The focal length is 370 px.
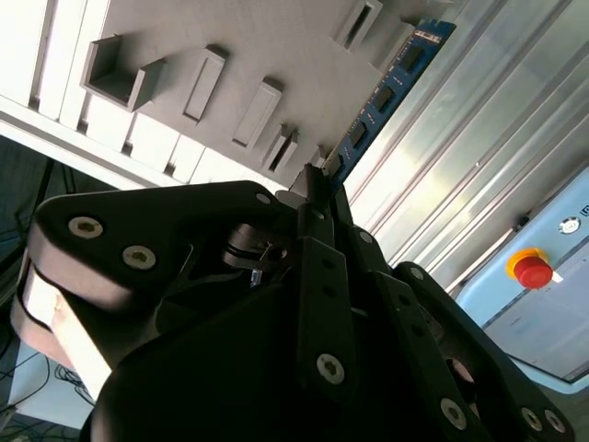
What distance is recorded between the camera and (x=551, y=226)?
0.317 meters

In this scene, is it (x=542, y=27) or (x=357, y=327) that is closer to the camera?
(x=357, y=327)

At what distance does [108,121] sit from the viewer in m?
0.307

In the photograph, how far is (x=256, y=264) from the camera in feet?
0.372

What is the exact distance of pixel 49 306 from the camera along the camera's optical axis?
0.251ft

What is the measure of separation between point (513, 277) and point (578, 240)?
0.062 metres

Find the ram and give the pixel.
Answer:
(386,87)

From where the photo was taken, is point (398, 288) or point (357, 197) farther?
point (357, 197)

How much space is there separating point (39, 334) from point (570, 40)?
14.17 inches

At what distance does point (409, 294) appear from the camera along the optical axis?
4.03 inches

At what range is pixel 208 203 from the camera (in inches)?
3.99

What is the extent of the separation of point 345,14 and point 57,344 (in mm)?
261

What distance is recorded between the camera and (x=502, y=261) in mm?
339

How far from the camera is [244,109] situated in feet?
0.956

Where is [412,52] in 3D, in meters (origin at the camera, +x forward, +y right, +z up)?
(0.141, 0.046, 0.064)

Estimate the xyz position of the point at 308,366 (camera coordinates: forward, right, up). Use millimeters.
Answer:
(66, 3, -27)

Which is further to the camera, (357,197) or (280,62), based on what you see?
(357,197)

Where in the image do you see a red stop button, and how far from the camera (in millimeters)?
(533, 270), 319 millimeters

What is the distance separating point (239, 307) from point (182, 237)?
0.024 m
